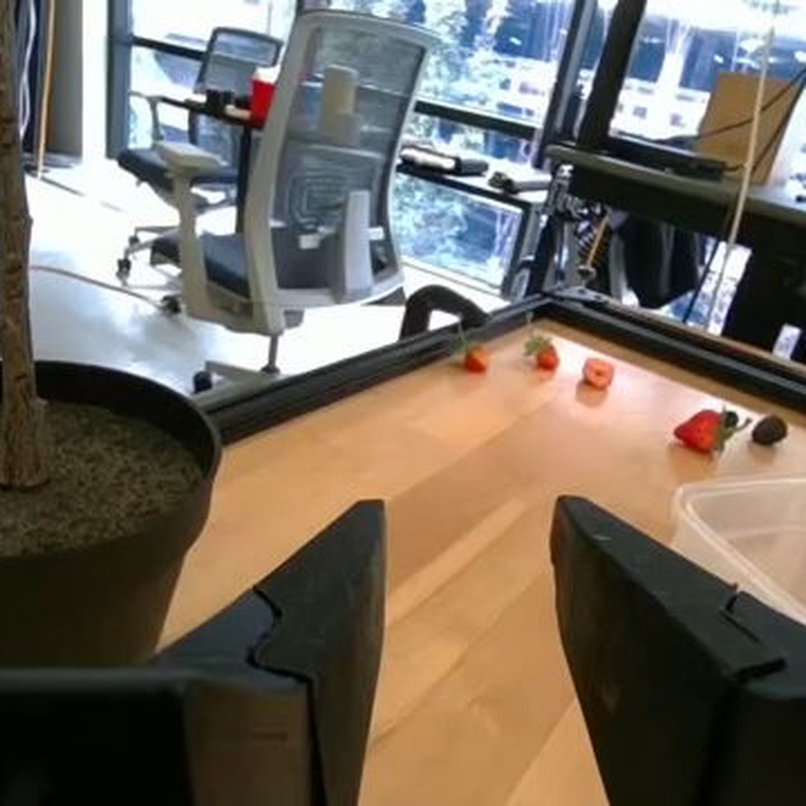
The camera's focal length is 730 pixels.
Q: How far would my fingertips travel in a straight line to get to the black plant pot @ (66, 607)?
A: 14.9cm
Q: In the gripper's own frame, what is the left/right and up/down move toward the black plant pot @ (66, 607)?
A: 10.7cm to the left, then 6.8cm down
